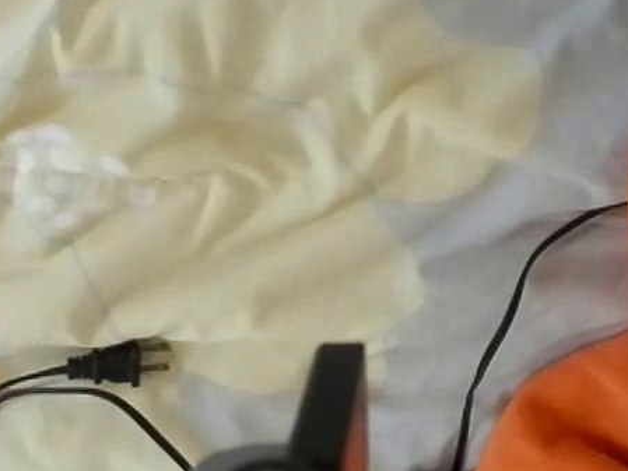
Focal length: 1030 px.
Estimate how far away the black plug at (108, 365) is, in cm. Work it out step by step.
True span ≈ 5.2 cm
Edge pixels: (67, 371), (168, 358)
Span in pixels = sqrt((168 - 67)^2 + (371 - 358)^2) = 102 px
Distance = focal length * true span / span in pixels = 1030 * 5.2 / 102 = 52.5 cm
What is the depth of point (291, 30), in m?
0.46
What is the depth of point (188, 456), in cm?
57.7
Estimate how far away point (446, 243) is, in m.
0.52
